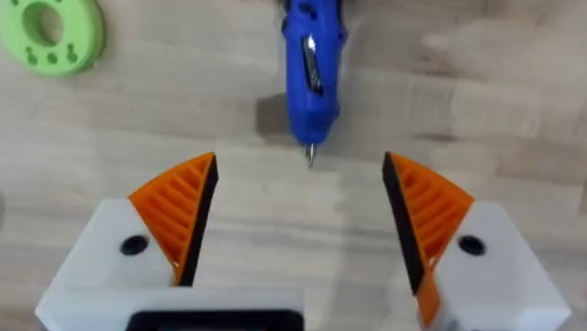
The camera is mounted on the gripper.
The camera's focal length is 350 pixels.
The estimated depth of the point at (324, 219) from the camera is 387 mm.
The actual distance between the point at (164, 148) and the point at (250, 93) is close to 111 mm.
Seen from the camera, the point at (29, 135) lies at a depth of 372 mm.
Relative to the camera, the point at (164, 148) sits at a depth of 370 mm.
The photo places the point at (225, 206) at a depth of 388 mm.
